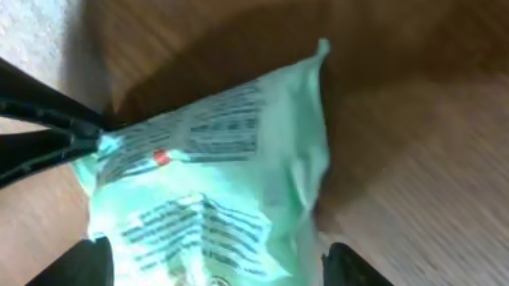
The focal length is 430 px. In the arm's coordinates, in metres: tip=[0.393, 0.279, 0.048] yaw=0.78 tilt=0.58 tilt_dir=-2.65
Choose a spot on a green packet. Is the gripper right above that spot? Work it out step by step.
Green packet: at (201, 177)
Spot straight below the gripper: (255, 219)
Offset right in the picture ≈ -0.017 m
Offset up in the picture ≈ 0.008 m
Picture right, in the arm's axes = (cos(yaw), sin(yaw)) = (cos(0.78), sin(0.78)) = (0.711, 0.703)
Picture up, in the arm's axes = (-sin(yaw), cos(yaw)) = (-0.703, 0.711)
Move = offset right × picture right + offset up × picture up = -0.017 × (0.711, 0.703) + 0.008 × (-0.703, 0.711) = (-0.018, -0.006) m
Target = tip + move = (0.393, 0.279) + (-0.018, -0.006) = (0.375, 0.273) m
Length of the move = √((-0.018)² + (-0.006)²) = 0.019 m
Lined up (within 0.02 m)? 0.019 < 0.02, so yes
